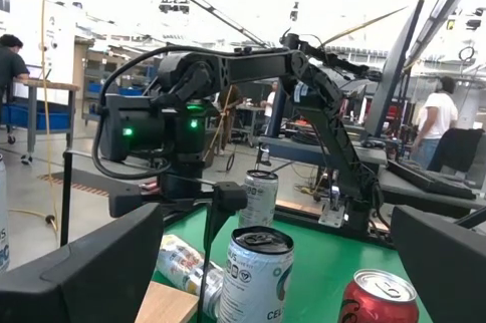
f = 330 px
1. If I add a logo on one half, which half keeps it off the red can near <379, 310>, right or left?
Left.
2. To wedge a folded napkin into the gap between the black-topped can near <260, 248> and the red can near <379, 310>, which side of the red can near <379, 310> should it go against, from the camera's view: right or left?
Left.
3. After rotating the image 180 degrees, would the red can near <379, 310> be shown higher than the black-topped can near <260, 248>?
Yes.
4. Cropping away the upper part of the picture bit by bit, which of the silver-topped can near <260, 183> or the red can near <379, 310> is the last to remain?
The red can.
